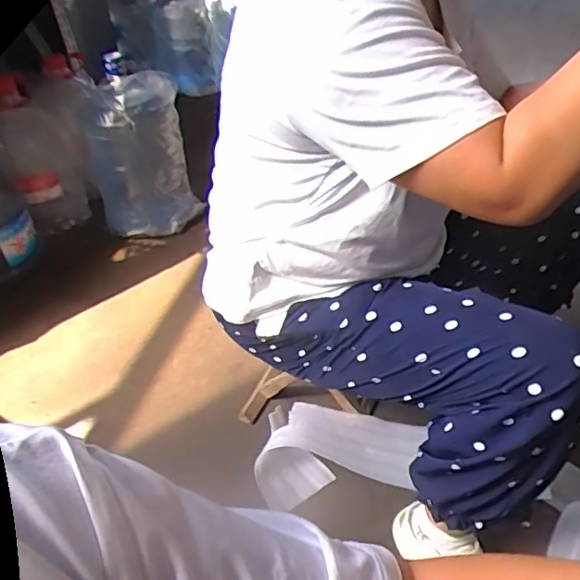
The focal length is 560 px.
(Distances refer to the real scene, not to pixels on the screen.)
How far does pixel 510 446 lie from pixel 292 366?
309 mm

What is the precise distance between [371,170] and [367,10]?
14.6cm

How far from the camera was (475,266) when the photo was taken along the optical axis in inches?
36.08

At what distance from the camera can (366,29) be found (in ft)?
1.670

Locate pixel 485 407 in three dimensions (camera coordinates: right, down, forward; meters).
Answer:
(0.222, 0.133, 0.640)

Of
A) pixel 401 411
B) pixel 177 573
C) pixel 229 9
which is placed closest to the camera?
pixel 177 573

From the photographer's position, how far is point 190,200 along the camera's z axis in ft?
5.560

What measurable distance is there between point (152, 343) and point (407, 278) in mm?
724

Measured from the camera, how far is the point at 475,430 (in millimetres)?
655

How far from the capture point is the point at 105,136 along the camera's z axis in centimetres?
140.3

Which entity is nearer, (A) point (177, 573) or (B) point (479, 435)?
(A) point (177, 573)

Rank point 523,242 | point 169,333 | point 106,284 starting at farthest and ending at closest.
1. point 106,284
2. point 169,333
3. point 523,242

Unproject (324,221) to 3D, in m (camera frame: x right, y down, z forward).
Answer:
(0.042, -0.083, 0.687)

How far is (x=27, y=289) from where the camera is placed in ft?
4.853

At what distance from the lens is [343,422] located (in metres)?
1.083

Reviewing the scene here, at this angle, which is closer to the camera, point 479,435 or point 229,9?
point 479,435

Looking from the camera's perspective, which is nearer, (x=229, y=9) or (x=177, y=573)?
(x=177, y=573)

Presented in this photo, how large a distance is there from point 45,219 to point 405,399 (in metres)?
1.226

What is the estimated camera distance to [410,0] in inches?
21.11

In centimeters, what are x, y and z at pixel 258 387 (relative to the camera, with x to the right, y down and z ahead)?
(-6.4, 19.7, 113.7)

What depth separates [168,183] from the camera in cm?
149.8

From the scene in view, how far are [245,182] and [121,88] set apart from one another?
0.799 meters

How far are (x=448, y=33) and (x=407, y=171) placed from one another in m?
0.250
